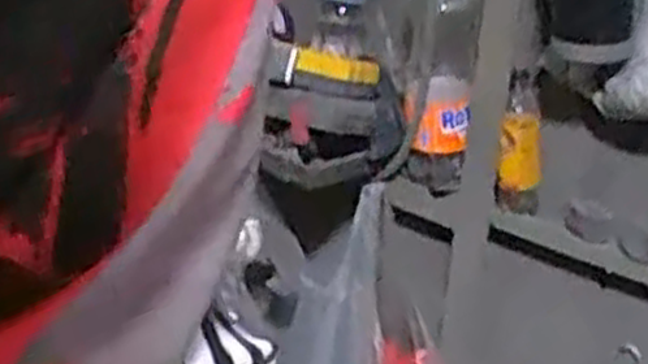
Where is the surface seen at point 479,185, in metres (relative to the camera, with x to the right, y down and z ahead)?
(0.197, 0.004, 1.296)

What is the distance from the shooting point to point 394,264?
1372 millimetres

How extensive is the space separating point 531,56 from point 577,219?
0.682 feet

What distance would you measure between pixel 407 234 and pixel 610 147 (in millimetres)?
313

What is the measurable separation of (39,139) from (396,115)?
1.080 meters

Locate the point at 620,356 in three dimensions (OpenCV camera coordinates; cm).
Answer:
(38.2, 22.6, 130.8)

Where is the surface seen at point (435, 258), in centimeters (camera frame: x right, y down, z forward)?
(14.7, 10.0, 134.7)

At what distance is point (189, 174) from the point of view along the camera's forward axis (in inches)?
10.08

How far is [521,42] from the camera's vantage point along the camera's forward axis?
1.200 m

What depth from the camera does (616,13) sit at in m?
1.081

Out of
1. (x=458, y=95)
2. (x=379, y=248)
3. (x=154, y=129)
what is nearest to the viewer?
(x=154, y=129)

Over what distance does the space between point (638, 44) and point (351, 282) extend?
0.498 meters

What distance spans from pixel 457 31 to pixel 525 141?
0.514ft

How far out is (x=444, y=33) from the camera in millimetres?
1242

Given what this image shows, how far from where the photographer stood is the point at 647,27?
3.552 feet

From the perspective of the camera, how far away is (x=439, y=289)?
134.1 cm

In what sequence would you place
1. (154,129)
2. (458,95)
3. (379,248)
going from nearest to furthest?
(154,129) → (458,95) → (379,248)

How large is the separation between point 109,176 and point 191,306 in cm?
4.3

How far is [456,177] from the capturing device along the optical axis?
1.313m

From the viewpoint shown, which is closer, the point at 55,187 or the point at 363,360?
the point at 55,187

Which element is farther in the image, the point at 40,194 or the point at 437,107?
the point at 437,107

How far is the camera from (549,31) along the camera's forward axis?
3.780ft
